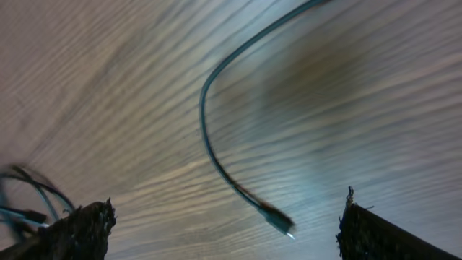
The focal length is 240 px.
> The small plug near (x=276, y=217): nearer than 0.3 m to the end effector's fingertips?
Yep.
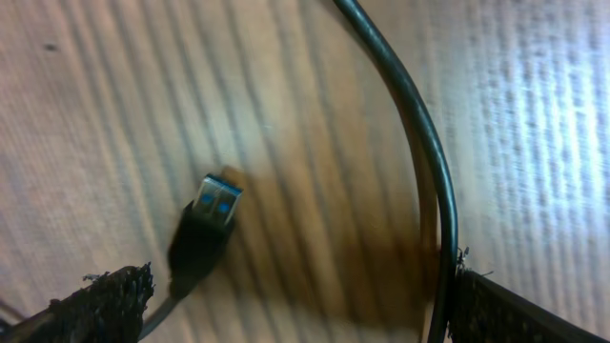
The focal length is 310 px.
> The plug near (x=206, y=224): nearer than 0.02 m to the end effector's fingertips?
Nope.
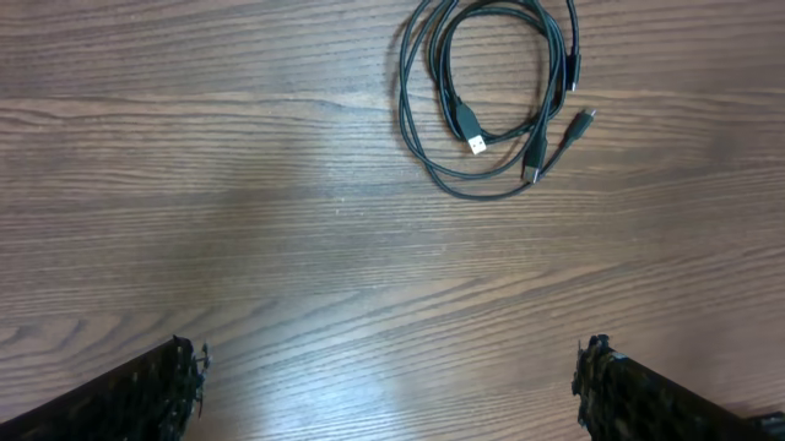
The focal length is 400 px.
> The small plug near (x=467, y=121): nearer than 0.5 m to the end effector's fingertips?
Yep.
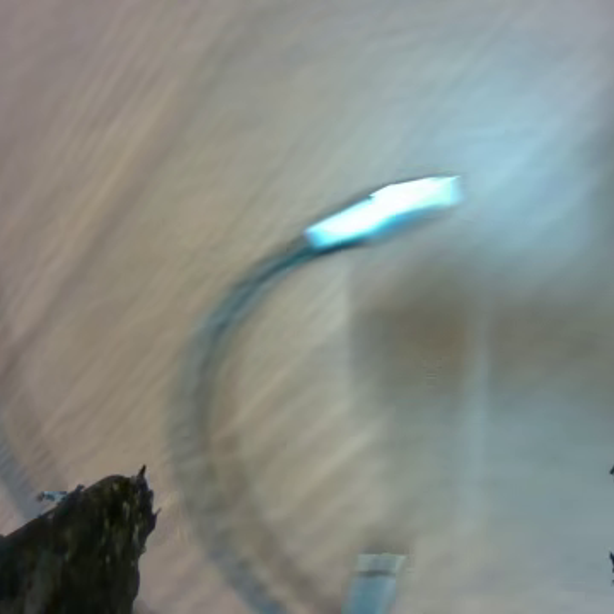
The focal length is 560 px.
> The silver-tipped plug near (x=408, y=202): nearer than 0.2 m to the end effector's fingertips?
Yep.
